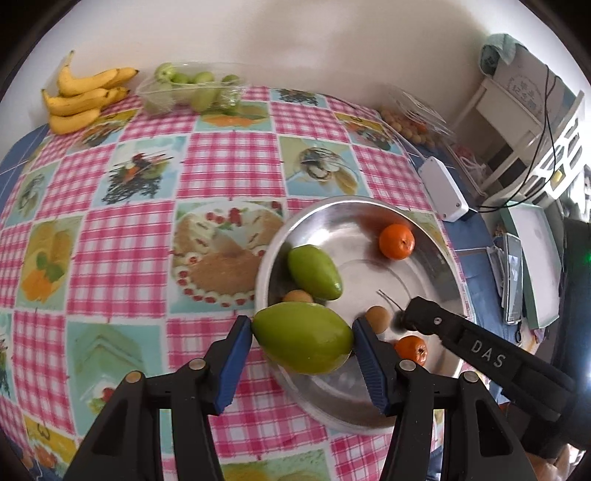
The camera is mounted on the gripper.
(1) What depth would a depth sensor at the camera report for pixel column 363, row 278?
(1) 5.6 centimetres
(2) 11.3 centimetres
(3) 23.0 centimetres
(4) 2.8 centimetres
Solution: 3
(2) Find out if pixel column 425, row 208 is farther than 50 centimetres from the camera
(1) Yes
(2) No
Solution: 2
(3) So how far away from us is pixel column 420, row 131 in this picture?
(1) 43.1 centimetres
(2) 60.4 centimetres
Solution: 1
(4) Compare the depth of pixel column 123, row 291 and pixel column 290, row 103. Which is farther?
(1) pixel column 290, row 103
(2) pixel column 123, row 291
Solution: 1
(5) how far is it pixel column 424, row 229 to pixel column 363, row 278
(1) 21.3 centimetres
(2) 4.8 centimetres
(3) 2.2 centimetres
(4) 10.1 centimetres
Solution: 4
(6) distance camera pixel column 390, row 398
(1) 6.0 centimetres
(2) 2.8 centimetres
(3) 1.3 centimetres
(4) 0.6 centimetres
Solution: 1
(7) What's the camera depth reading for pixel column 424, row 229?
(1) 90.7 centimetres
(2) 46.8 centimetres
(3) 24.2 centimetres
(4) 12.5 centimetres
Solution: 3
